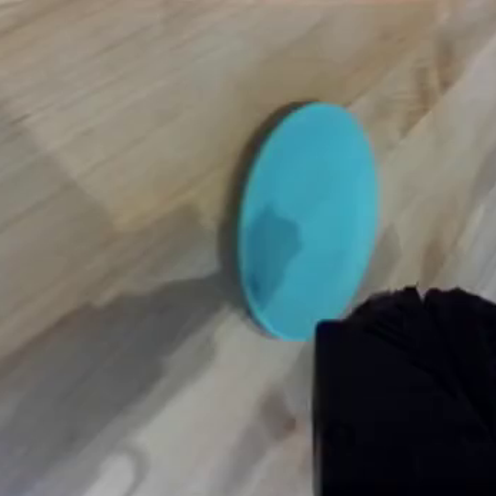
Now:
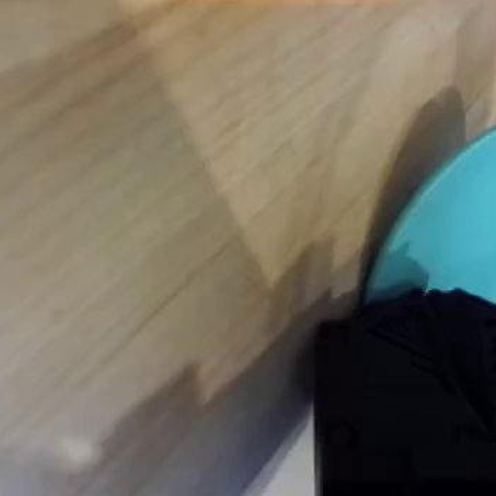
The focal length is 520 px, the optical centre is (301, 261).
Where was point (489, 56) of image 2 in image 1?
[368, 57]
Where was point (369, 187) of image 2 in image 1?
[218, 165]
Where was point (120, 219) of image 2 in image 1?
out of view
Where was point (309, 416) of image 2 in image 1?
[199, 356]
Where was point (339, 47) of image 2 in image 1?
[137, 58]
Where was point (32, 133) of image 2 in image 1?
out of view
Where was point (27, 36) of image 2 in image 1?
out of view
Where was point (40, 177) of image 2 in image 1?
out of view
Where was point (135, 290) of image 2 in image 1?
out of view
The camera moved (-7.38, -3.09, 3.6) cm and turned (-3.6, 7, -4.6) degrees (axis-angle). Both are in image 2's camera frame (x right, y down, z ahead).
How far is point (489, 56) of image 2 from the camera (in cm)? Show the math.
Match in image 1: (368, 57)
Lens distortion: small
Without the rotation = (368, 57) rotated by (3.6, -7, 4.6) degrees = (323, 24)
Disparity in x = 323 - 489 = -166 px
Pixels from centre = 323 - 301 = 22 px
Depth = (focal length * move right - pixels from centre * move ahead) / disparity = (520 * (-7.38) - 22 * 3.6) / (-166) = (-3837.6 - 79.2) / (-166) = -3916.8 / (-166) = 23.6 cm
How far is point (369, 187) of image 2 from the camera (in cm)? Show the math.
Match in image 1: (218, 165)
Lens distortion: small
Without the rotation = (218, 165) rotated by (3.6, -7, 4.6) degrees = (159, 118)
Disparity in x = 159 - 369 = -210 px
Pixels from centre = 159 - 301 = -142 px
Depth = (focal length * move right - pixels from centre * move ahead) / disparity = (520 * (-7.38) - (-142) * 3.6) / (-210) = (-3837.6 - (-511.2)) / (-210) = -3326.4 / (-210) = 15.8 cm
